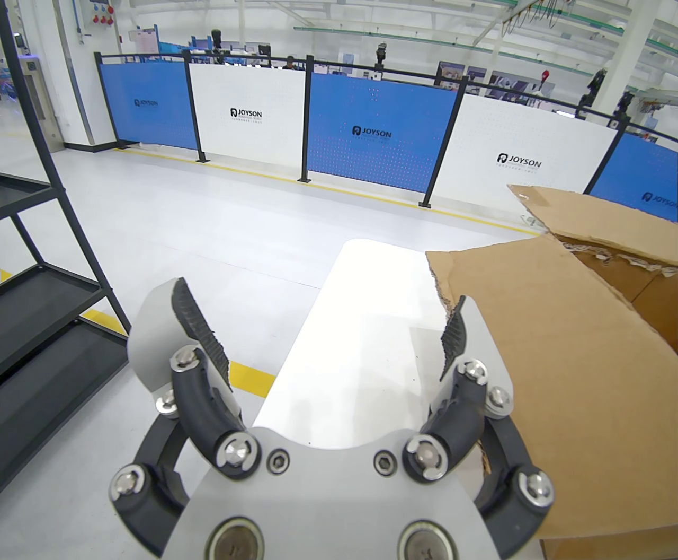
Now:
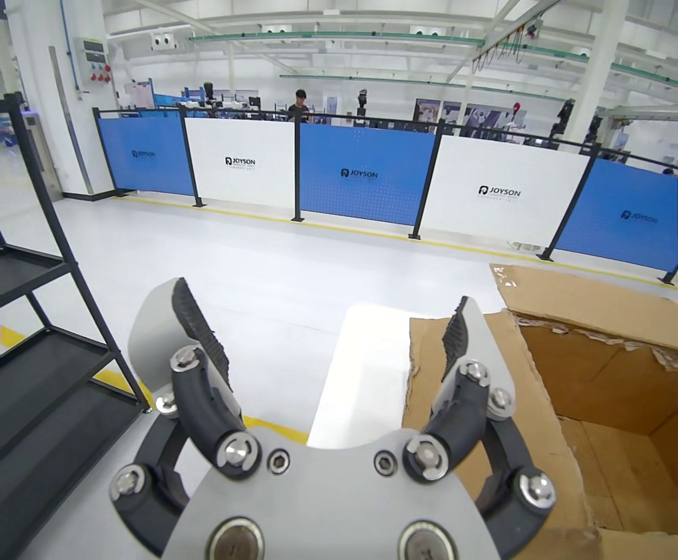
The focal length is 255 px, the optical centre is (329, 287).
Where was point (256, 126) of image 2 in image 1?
[264, 74]
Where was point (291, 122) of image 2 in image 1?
[302, 71]
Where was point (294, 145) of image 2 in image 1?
[304, 98]
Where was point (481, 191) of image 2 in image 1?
[500, 159]
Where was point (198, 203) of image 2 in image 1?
[201, 159]
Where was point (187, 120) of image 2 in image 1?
[192, 66]
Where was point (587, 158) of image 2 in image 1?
[614, 131]
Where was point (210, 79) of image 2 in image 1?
[218, 28]
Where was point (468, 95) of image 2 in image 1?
[495, 61]
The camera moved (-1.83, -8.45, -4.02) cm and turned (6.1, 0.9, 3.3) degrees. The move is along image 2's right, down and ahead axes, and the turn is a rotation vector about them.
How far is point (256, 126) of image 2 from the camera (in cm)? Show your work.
Match in image 1: (264, 74)
Lens distortion: too large to triangulate
Depth ≈ 278.4 cm
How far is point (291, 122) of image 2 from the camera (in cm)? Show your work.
Match in image 1: (302, 71)
Lens distortion: too large to triangulate
Depth ≈ 268.6 cm
